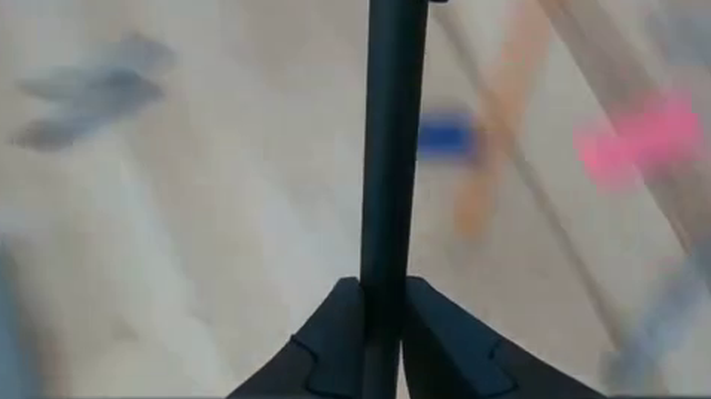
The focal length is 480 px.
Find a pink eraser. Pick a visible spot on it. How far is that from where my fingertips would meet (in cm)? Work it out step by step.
Where the fingertips would meet: pixel (383, 303), depth ≈ 11.0 cm
Pink eraser: pixel (653, 139), depth ≈ 22.2 cm
Ahead = object depth - fingertip depth = 22.2 - 11.0 = 11.2 cm
Right of the fingertips ≈ 13.7 cm
Down from the fingertips ≈ -5.6 cm
Straight-line distance = sqrt(ahead^2 + right^2 + down^2) = sqrt(11.2^2 + 13.7^2 + (-5.6)^2) = 18.6 cm
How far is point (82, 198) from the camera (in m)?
0.292
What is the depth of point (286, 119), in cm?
26.4
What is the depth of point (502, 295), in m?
0.236
